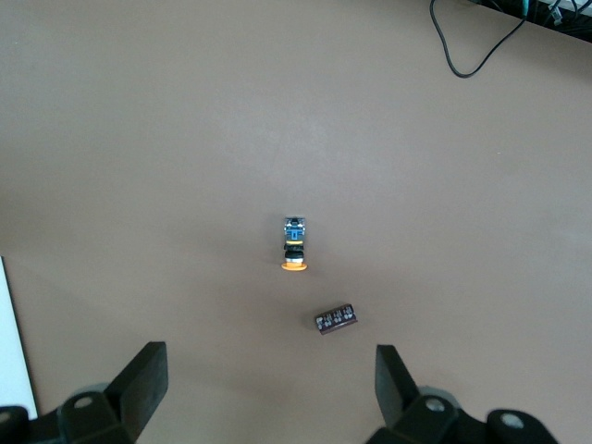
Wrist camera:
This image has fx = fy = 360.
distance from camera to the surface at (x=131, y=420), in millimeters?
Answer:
118 mm
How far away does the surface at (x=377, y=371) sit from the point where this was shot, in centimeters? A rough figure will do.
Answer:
14 cm
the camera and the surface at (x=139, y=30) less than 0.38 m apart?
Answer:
Nope
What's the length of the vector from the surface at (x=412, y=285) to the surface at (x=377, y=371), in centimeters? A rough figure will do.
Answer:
46 cm
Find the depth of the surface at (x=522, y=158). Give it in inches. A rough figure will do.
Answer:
22 in
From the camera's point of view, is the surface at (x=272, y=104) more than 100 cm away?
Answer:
Nope
